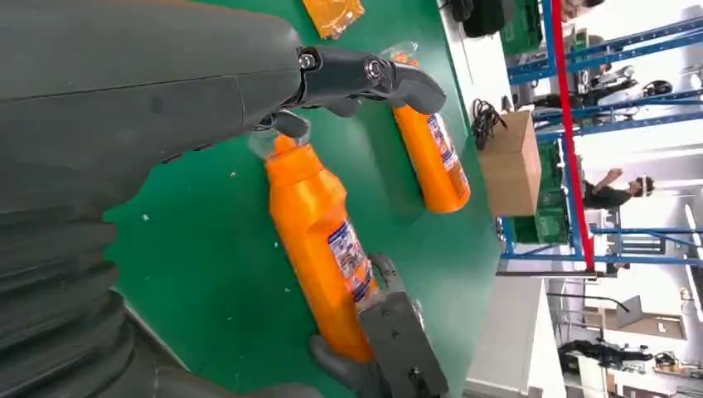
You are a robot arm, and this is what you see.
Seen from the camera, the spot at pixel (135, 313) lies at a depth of 24.7 cm.
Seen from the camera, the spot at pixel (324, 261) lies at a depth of 33.7 cm.
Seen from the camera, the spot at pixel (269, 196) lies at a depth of 36.0 cm.
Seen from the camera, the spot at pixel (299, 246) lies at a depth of 33.4 cm.
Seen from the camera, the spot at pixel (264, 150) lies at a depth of 34.2 cm.
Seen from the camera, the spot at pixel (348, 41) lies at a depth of 49.8 cm.
